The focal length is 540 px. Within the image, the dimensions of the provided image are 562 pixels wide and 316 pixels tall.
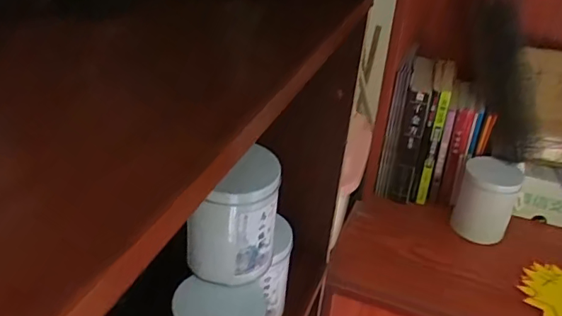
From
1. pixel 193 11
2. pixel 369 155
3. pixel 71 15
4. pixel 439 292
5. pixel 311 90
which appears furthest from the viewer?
pixel 369 155

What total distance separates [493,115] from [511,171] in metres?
0.10

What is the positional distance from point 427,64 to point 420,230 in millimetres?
313

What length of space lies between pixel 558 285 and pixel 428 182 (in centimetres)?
25.9

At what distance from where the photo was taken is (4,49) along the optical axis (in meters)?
0.41

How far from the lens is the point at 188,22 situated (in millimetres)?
718

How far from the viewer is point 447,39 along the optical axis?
936 mm

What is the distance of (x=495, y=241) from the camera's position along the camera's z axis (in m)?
0.90

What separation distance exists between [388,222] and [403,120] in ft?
0.58

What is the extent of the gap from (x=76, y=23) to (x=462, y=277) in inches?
25.72

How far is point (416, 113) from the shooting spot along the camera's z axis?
2.881ft

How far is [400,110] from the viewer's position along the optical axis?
89.2 centimetres

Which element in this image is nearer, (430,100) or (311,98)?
(311,98)

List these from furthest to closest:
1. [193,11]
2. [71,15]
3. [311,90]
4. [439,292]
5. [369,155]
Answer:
[369,155] → [439,292] → [193,11] → [311,90] → [71,15]

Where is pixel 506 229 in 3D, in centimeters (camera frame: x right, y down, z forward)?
(37.9, 12.0, 90.3)

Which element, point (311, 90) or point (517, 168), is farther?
point (517, 168)

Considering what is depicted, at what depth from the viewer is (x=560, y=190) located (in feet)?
2.94

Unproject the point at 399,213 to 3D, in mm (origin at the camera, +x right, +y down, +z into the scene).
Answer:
(209, 98, 948)

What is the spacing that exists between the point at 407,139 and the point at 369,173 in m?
0.09

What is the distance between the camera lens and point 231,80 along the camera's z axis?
82.1 cm

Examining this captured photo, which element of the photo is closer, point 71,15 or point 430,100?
point 71,15

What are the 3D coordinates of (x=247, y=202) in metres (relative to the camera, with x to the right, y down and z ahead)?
(-0.033, 0.044, 0.528)

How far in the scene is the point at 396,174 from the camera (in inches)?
37.89
